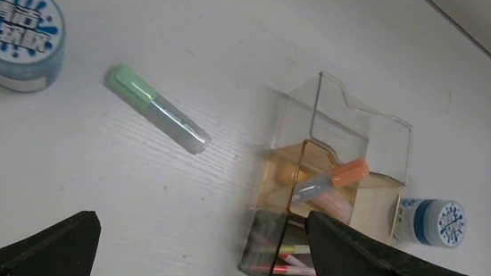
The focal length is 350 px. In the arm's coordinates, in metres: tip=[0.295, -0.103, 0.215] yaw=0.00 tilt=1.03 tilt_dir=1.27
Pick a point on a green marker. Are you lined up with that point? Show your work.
Green marker: pixel (128, 86)
Spot straight below the gripper: (115, 211)
Gap right in the image ~ 0.007 m
Gap up in the image ~ 0.117 m
Image right, in the arm's axes = (cos(yaw), sin(yaw)) = (cos(0.00), sin(0.00)) = (1.000, 0.000)
Image up, in the arm's axes = (-sin(yaw), cos(yaw)) = (0.000, 1.000)
Move = gap right * image right + gap up * image up = 0.007 * (1.000, 0.000) + 0.117 * (0.000, 1.000) = (0.007, 0.117) m
Goal = tip + move = (0.295, -0.103) + (0.007, 0.117) = (0.302, 0.014) m
Length of the move = sqrt(0.007**2 + 0.117**2) = 0.117 m
Lined up (within 0.02 m)? 0.117 >= 0.02, so no
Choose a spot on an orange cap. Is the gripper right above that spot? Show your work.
Orange cap: pixel (351, 172)
Spot straight below the gripper: (115, 211)
Gap right in the image ~ 0.243 m
Gap up in the image ~ 0.039 m
Image right, in the arm's axes = (cos(yaw), sin(yaw)) = (cos(0.00), sin(0.00)) = (1.000, 0.000)
Image up, in the arm's axes = (-sin(yaw), cos(yaw)) = (0.000, 1.000)
Move = gap right * image right + gap up * image up = 0.243 * (1.000, 0.000) + 0.039 * (0.000, 1.000) = (0.243, 0.039) m
Goal = tip + move = (0.295, -0.103) + (0.243, 0.039) = (0.538, -0.064) m
Length of the move = sqrt(0.243**2 + 0.039**2) = 0.246 m
Lined up (within 0.02 m)? 0.246 >= 0.02, so no
